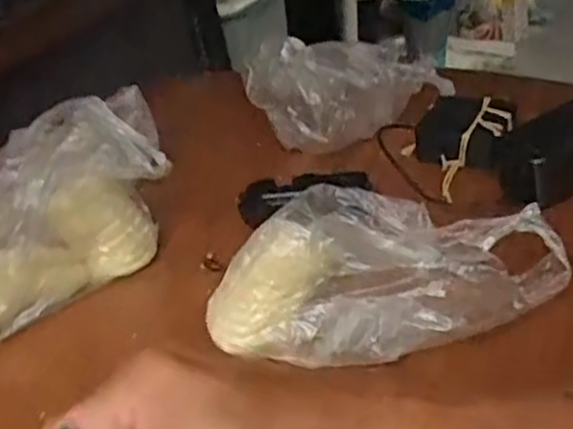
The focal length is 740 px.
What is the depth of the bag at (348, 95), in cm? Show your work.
Endpoints: (243, 81), (454, 93)
Actual size ≈ 19.7 cm
Apparent size = √((454 − 243)² + (93 − 81)²) = 211 px
Depth = focal length × actual size / apparent size = 740 × 19.7 / 211 = 69.1 cm
